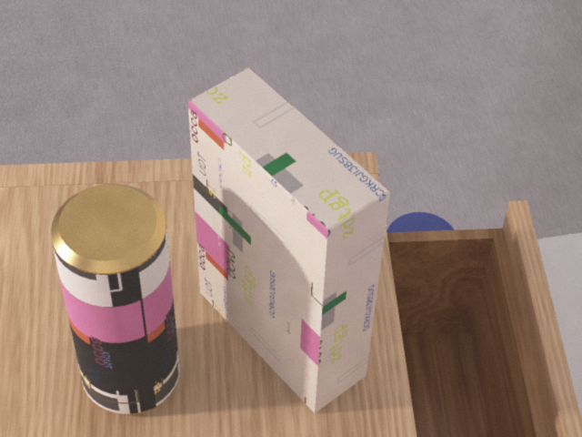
Along the viewing direction, how far away is the box at pixel (x=285, y=236)? Answer in millimetres. No need to be exact.
562
Which object lies further away from the lens, pixel (x=446, y=209) or the can at pixel (x=118, y=296)?
pixel (x=446, y=209)
Estimate how far from the lens pixel (x=286, y=226) is. Answer in millimetres. No need to be exact.
556
Does pixel (x=564, y=332) fall at a range of less than 700 millimetres from the camera? Return a boolean.
False
What distance separates pixel (x=412, y=217) from the camera? Answer in millimetres. No need to be exact.
1035
